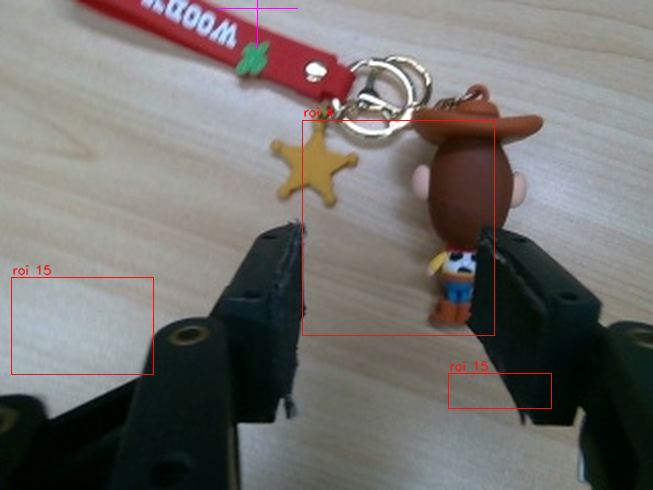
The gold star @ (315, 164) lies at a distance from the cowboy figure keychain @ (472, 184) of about 5.4cm.
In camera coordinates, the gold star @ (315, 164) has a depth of 15.5cm.
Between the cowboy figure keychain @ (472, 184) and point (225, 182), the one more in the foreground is the cowboy figure keychain @ (472, 184).
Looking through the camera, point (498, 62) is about 16.1cm away.
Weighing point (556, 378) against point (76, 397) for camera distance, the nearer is point (556, 378).
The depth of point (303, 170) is 15.5cm.
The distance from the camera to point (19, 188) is 15.8cm.
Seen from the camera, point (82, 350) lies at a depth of 15.0cm.
